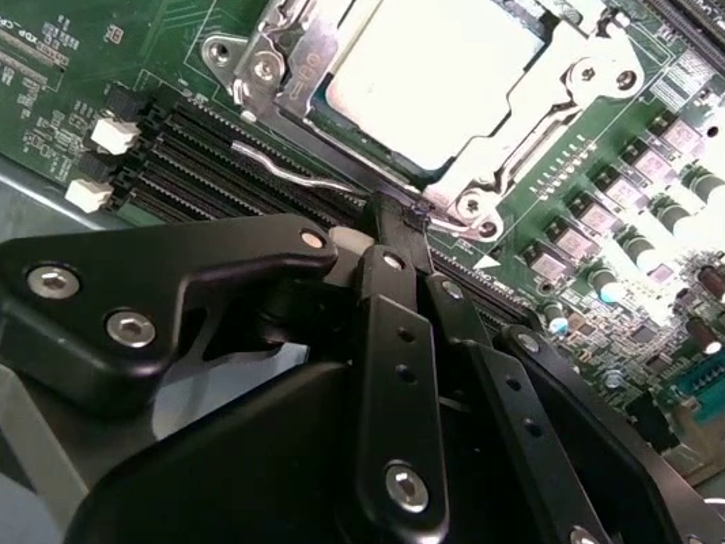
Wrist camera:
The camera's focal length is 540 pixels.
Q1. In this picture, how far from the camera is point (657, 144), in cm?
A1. 15.4 cm

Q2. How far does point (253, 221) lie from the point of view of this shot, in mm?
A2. 105 mm

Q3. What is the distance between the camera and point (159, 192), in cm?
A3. 16.0 cm

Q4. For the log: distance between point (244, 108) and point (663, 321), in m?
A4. 0.159 m

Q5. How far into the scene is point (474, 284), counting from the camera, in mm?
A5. 180 mm

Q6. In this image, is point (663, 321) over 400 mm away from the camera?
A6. no

